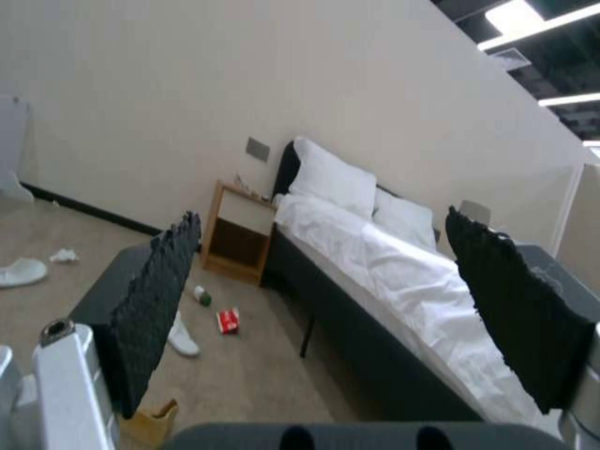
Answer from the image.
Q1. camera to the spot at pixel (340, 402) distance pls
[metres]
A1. Looks like 1.254 metres.

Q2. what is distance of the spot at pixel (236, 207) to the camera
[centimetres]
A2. The depth is 199.4 centimetres.

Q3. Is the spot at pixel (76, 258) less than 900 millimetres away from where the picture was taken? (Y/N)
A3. N

